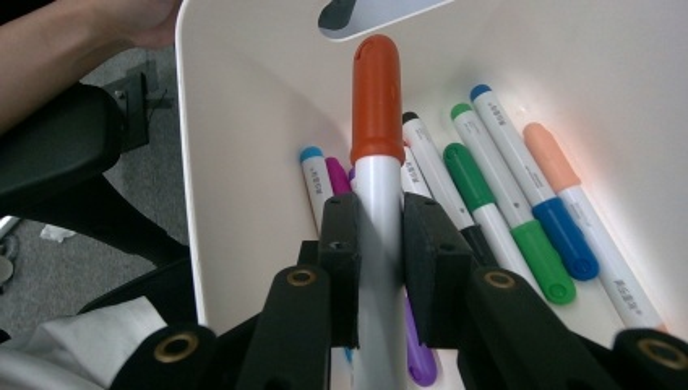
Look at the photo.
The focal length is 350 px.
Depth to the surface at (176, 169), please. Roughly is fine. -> The camera is 1.12 meters from the surface at (176, 169).
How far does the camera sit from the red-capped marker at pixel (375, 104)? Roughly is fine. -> The red-capped marker at pixel (375, 104) sits about 0.11 meters away.
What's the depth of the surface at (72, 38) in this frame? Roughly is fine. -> Estimated at 0.26 meters.
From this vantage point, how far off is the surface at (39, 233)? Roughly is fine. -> 1.13 meters, roughly.
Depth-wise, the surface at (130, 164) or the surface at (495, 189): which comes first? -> The nearer one is the surface at (495, 189).
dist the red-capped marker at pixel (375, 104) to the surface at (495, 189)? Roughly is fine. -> About 0.13 meters.
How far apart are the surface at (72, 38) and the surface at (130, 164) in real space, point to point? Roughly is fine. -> I'd say 1.03 meters.
